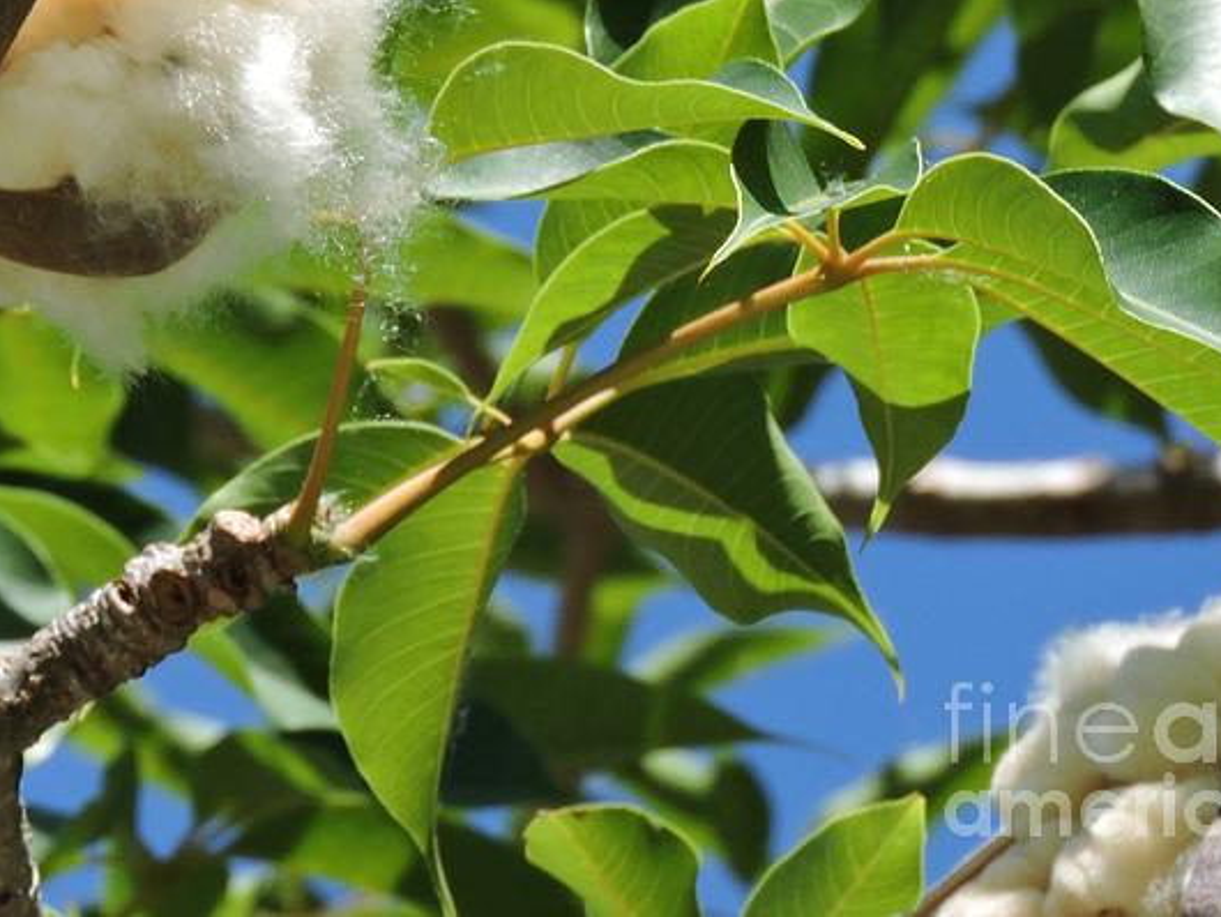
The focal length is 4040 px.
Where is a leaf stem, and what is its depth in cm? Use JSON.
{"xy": [577, 402], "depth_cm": 77.4}
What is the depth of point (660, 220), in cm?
73.6
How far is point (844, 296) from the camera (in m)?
0.738
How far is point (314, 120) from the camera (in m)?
0.701
